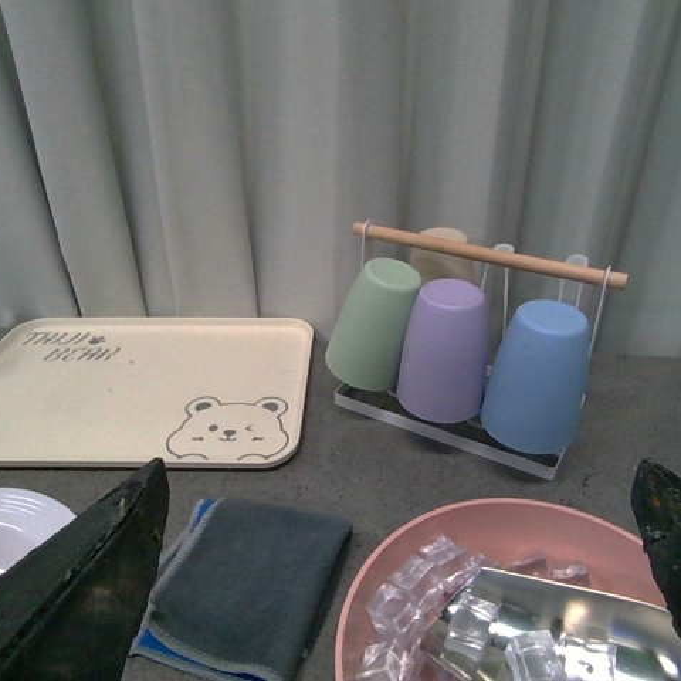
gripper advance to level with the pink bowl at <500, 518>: 0.171 m.
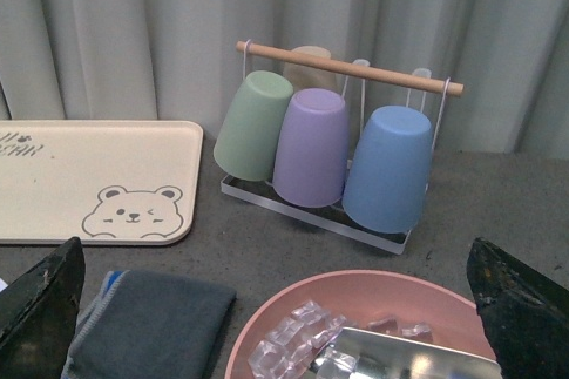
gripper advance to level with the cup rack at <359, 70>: 0.408 m.
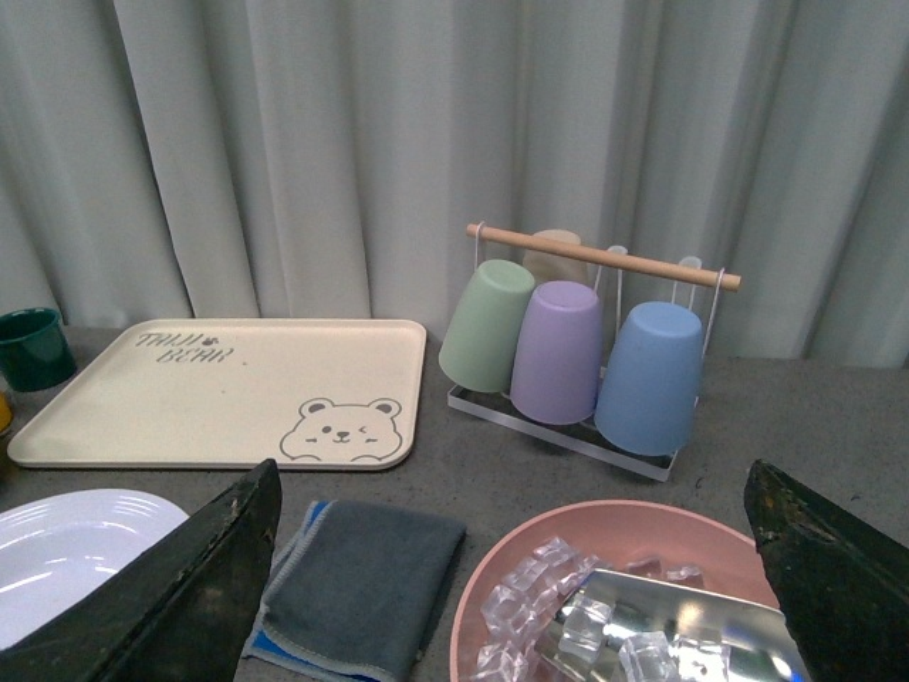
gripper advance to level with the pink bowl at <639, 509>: 0.171 m.
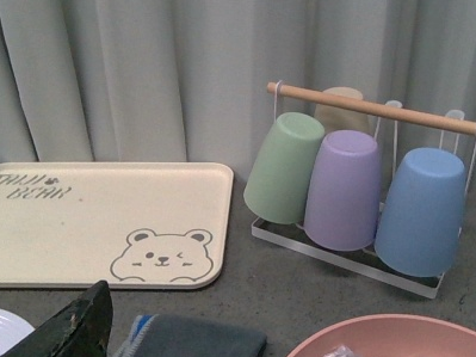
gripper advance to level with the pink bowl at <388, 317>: 0.174 m.
